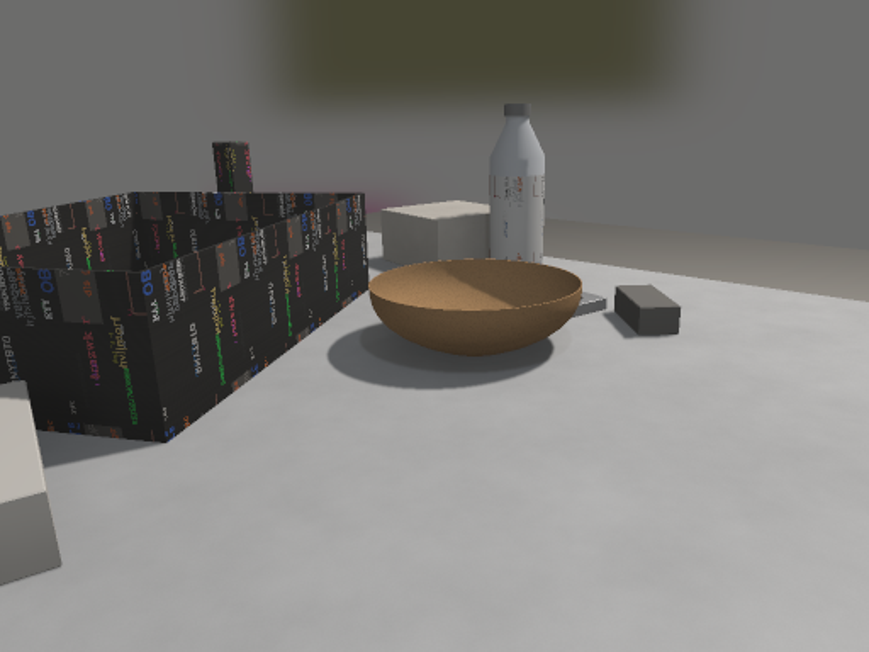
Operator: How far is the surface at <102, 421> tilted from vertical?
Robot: 0°
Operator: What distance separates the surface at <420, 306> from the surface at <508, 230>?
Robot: 210 mm
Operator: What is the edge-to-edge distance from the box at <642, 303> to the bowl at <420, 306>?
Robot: 56 mm
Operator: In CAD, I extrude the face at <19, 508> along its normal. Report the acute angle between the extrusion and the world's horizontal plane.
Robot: 1°
